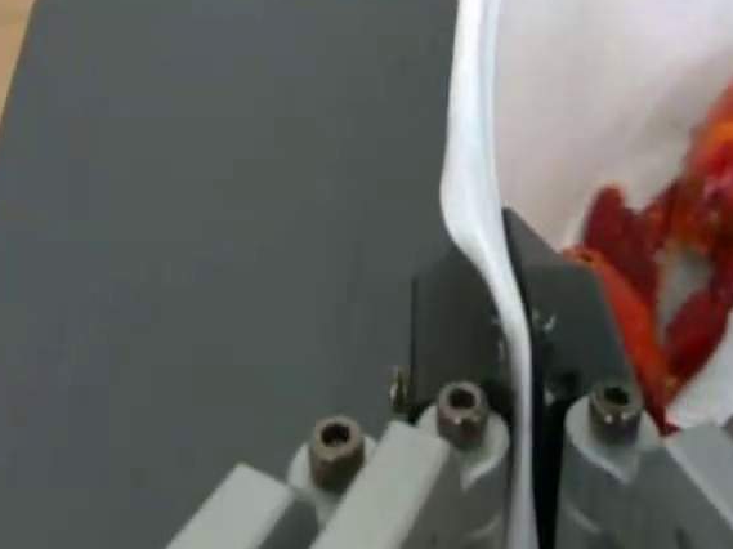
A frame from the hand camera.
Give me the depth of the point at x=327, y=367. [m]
0.200

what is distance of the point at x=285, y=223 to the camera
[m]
0.226

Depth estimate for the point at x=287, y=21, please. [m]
0.273

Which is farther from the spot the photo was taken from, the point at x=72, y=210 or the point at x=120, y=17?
point at x=120, y=17

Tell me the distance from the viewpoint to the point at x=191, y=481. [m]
0.190

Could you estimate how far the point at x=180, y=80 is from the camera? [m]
0.265

